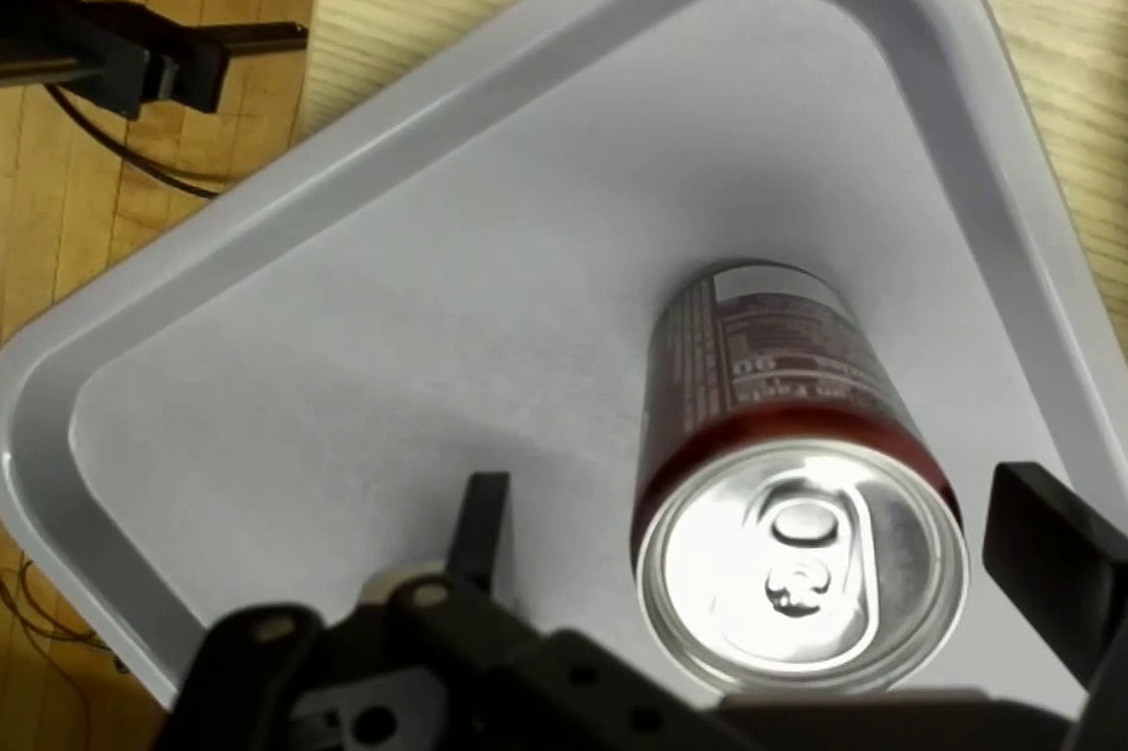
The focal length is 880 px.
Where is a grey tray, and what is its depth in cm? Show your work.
Pixel: (368, 341)
Opposite edges: (17, 541), (1061, 200)
Apparent size = sqrt((1061 - 17)^2 + (541 - 200)^2) = 1098 px
Actual size: about 30.6 cm
Depth = focal length * actual size / apparent size = 880 * 30.6 / 1098 = 24.5 cm
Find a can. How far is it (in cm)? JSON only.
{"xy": [799, 553], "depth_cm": 14.5}
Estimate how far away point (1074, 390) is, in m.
0.225
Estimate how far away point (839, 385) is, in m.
0.153
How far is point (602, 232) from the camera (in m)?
0.233
